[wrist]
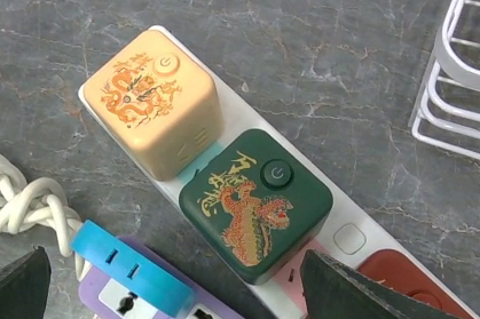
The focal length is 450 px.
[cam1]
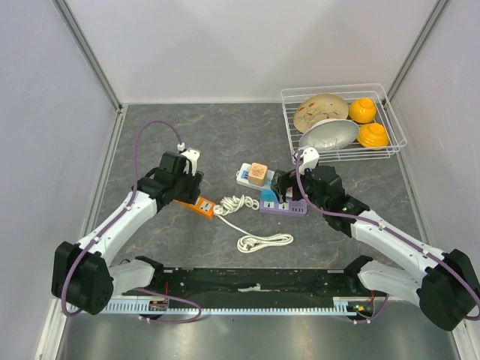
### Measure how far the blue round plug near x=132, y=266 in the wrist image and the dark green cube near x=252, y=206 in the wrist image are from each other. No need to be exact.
About 62 mm.

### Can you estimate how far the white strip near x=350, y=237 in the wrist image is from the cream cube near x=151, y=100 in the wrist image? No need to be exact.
That's roughly 134 mm.

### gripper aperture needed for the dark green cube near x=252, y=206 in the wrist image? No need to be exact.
About 57 mm, judging by the image.

